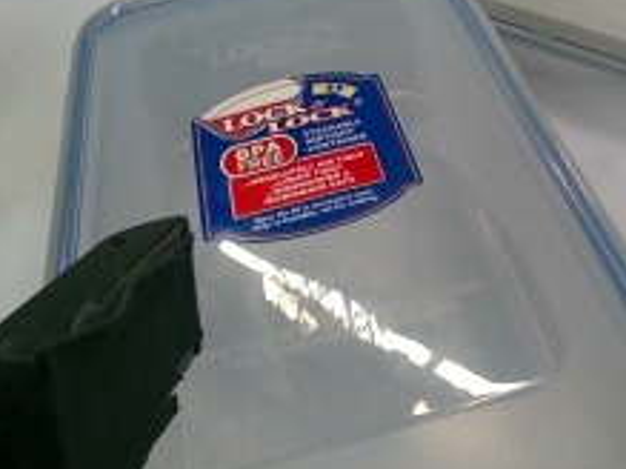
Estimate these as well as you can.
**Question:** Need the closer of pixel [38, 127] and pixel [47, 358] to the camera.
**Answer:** Pixel [47, 358]

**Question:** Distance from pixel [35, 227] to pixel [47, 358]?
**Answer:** Around 8.2 inches

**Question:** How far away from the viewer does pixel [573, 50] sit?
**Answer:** Around 10.2 inches

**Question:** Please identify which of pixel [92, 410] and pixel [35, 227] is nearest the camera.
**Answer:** Pixel [92, 410]

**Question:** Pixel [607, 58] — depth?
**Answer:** Around 9.9 inches

